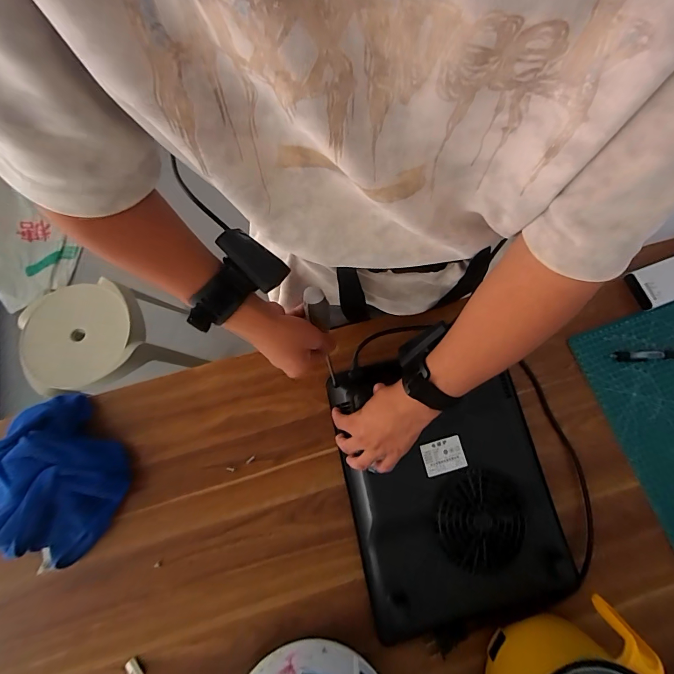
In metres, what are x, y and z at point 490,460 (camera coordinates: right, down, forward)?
(0.210, 0.163, 0.487)

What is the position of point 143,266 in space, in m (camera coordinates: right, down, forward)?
(-0.166, -0.064, 0.320)

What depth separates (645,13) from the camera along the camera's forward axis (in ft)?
0.45

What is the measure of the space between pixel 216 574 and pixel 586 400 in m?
0.59

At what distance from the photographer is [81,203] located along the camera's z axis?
0.880ft

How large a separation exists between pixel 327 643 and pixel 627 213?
0.55m

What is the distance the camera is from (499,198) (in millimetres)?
253

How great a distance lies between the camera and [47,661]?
53.1 centimetres

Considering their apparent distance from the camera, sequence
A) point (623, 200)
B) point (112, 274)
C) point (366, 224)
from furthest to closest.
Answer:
1. point (112, 274)
2. point (366, 224)
3. point (623, 200)

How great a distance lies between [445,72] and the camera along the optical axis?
175 mm

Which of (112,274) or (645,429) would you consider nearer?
(645,429)

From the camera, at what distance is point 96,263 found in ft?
4.74

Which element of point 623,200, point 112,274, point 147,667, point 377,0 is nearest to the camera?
point 377,0

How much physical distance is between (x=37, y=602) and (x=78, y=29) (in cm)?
68.7

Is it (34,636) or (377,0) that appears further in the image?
(34,636)

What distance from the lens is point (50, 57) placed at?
0.19 metres

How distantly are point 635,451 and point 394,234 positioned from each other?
0.52 meters

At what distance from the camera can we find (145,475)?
22.00 inches

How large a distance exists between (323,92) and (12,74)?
16.5cm

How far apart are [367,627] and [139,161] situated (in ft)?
1.93

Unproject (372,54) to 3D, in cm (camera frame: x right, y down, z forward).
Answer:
(1.9, -14.7, 17.3)

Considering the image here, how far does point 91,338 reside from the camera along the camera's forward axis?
0.91 meters
